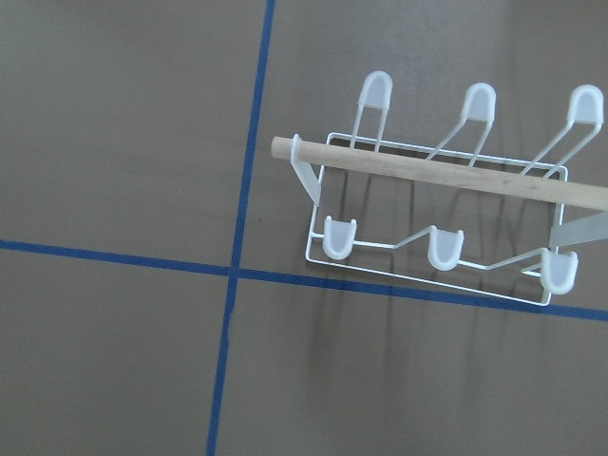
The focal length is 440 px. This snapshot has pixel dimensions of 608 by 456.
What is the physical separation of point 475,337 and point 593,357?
0.104 m

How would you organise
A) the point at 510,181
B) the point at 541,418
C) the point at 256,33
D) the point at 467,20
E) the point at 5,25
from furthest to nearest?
the point at 5,25 → the point at 256,33 → the point at 467,20 → the point at 541,418 → the point at 510,181

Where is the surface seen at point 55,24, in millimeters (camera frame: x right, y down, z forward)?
(-295, -239, 516)

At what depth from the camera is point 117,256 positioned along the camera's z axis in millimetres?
474

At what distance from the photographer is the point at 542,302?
407mm

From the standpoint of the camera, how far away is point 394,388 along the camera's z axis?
41.9 centimetres

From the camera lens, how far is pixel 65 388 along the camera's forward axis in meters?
0.466

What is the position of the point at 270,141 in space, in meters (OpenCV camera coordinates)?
(-0.037, -0.090, 0.463)

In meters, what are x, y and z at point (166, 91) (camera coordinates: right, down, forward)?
(-0.153, -0.150, 0.487)

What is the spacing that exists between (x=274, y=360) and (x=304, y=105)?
26.3cm

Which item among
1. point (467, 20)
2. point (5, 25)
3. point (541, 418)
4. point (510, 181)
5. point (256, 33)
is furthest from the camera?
point (5, 25)

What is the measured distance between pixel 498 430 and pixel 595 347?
116 millimetres

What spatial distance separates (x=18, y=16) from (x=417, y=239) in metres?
0.535

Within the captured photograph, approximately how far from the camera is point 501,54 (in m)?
0.439

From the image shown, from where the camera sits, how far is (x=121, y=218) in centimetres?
47.8

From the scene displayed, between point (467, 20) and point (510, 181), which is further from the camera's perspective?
point (467, 20)

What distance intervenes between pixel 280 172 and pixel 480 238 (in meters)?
0.208

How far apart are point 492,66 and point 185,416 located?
0.468 metres

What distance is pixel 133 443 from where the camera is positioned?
1.473 feet

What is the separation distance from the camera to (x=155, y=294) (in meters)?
0.463

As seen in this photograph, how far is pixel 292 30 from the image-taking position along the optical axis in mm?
473

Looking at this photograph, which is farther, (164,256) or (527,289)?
(164,256)

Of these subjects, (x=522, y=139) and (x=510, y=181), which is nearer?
(x=510, y=181)
